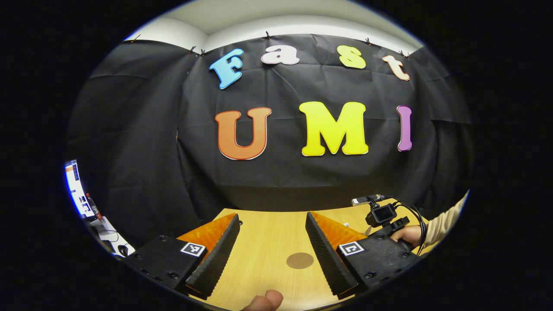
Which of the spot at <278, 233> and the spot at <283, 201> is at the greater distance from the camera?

The spot at <283, 201>

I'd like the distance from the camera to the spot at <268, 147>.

65.3 cm

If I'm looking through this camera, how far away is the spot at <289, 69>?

59.2 cm

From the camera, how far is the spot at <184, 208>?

64.8 cm

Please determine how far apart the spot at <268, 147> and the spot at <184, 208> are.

64.7 cm

